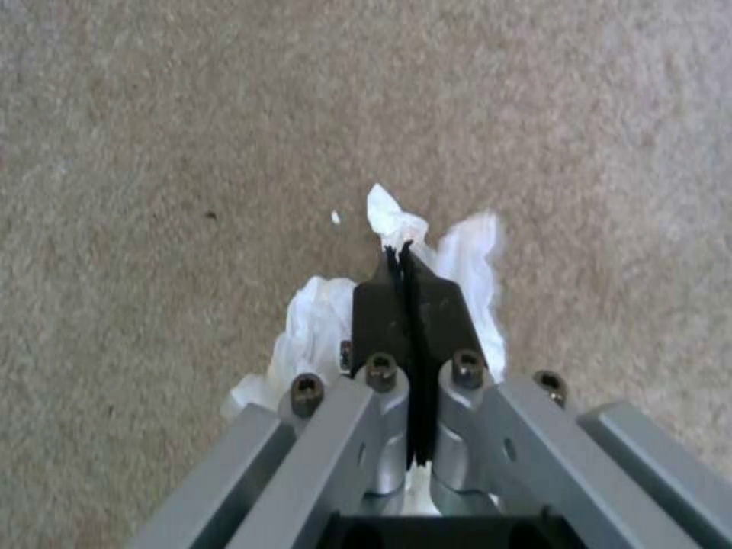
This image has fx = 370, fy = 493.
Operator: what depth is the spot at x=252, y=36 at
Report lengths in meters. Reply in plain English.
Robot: Depth: 0.151 metres.
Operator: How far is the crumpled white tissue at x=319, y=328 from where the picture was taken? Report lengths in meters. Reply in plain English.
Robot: Around 0.131 metres.
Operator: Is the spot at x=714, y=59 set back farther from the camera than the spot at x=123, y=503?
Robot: yes
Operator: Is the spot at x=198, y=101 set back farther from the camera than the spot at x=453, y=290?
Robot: yes
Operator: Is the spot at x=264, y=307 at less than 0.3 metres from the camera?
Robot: yes
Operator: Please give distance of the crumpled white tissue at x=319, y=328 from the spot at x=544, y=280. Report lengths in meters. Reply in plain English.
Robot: I get 0.088 metres.
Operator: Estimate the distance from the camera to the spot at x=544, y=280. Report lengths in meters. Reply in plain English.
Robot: Its depth is about 0.145 metres.
